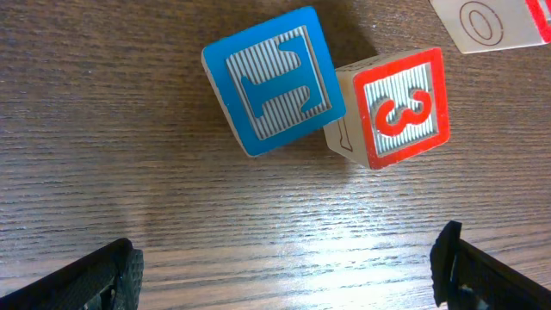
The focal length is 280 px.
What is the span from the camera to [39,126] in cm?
8.7

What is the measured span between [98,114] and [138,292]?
6.0 centimetres

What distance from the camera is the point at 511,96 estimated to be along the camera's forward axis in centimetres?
13.2

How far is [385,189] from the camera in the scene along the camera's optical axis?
0.415ft

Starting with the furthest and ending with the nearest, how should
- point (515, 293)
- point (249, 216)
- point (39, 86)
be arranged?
point (249, 216) > point (39, 86) > point (515, 293)

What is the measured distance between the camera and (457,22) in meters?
0.107

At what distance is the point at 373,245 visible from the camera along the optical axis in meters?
0.133

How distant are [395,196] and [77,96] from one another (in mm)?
132

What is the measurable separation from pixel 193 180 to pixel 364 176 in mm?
72

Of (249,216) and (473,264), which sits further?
(249,216)

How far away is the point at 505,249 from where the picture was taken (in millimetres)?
158

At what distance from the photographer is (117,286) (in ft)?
0.265

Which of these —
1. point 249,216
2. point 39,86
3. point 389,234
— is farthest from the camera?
point 389,234

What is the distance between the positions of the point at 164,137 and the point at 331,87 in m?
0.059

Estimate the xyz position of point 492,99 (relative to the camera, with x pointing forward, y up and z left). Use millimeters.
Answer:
(129, 26, -103)

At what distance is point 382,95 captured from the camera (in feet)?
0.266

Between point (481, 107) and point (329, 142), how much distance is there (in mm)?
80

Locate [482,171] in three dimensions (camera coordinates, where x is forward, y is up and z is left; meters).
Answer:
(0.139, -0.009, -0.105)

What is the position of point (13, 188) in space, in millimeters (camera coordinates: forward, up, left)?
(89, -11, 84)

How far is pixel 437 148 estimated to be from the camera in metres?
0.128

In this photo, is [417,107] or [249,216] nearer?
[417,107]

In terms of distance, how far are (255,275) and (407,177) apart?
3.21 inches

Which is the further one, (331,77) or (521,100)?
(521,100)
